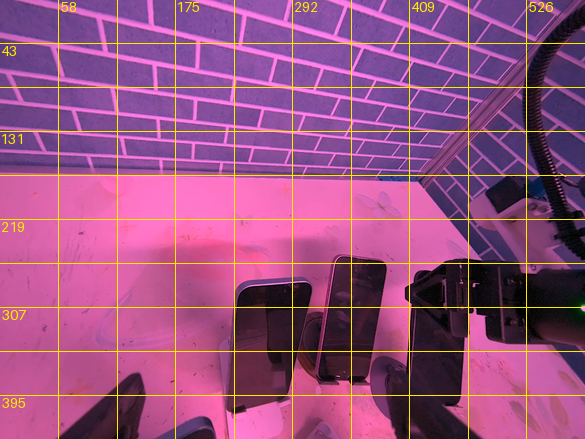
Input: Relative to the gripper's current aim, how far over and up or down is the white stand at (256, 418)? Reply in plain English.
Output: 1.0cm left and 22.0cm down in the end effector's frame.
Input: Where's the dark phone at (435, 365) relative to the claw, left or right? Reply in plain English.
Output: Easy: right.
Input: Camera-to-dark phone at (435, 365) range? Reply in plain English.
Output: About 29.0cm.
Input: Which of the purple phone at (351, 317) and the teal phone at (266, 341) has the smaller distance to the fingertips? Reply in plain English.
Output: The teal phone, it's closer.
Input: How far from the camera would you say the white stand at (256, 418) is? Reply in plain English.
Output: 28.7cm from the camera.
